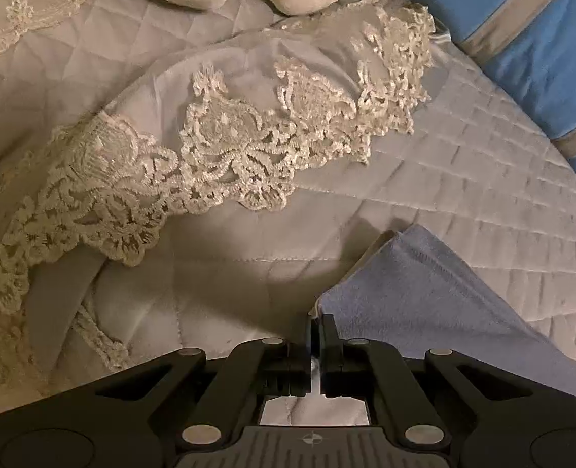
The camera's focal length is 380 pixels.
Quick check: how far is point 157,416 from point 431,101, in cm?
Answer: ~39.0 cm
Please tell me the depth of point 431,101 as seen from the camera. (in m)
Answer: ~0.364 m
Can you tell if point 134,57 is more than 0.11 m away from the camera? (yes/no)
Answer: yes
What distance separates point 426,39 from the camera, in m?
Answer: ~0.408 m
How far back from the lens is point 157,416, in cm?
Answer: ~6.4 cm
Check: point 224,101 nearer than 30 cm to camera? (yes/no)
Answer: yes
